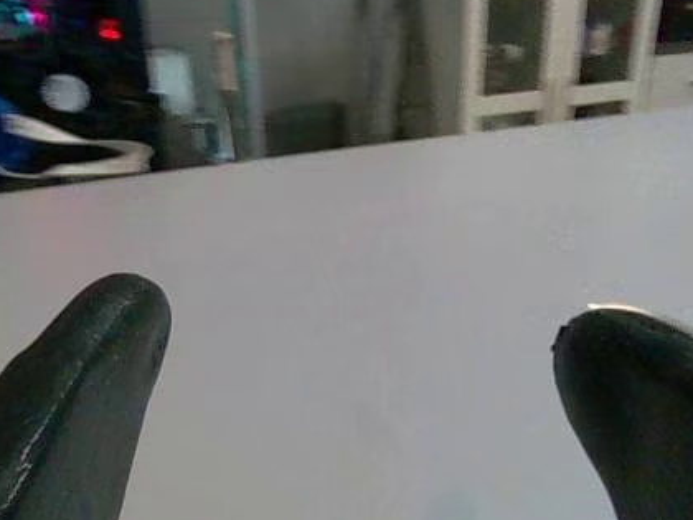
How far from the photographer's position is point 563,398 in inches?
4.17

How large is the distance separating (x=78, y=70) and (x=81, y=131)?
0.081 meters

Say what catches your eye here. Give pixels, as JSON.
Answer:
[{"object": "white cabinet", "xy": [542, 40]}]

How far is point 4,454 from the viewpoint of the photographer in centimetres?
6.1

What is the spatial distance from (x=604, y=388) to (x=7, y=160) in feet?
2.677

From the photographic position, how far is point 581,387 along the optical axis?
0.099m

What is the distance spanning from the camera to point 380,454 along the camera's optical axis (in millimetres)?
268

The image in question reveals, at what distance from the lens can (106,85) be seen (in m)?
0.914

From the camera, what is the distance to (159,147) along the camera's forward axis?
34.83 inches

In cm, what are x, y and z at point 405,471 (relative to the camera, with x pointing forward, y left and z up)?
(25.8, -2.2, -8.1)

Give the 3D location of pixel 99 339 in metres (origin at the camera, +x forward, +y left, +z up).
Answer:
(0.080, 0.030, -0.010)

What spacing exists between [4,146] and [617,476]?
2.724 feet

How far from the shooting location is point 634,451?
0.283ft

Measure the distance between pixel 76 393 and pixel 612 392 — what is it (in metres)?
0.067

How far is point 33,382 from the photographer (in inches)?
2.74
